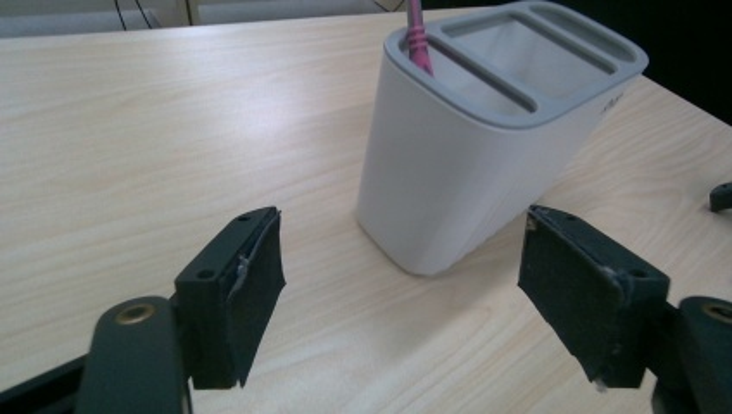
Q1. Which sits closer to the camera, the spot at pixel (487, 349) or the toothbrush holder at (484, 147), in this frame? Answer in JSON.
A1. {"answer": "toothbrush holder at (484, 147)"}

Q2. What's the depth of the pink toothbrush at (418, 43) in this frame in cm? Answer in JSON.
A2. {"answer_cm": 16.3}

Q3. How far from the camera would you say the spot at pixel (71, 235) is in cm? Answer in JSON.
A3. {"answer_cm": 19.6}

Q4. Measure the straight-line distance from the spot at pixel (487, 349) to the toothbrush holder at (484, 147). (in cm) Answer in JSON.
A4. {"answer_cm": 11.5}

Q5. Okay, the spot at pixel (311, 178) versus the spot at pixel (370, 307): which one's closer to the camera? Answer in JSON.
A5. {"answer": "spot at pixel (370, 307)"}

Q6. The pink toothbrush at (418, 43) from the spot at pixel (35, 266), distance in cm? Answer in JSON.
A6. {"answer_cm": 21.1}

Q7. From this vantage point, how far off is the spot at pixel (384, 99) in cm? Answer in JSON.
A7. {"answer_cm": 16.6}

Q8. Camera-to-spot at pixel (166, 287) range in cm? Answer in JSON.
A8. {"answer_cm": 18.7}

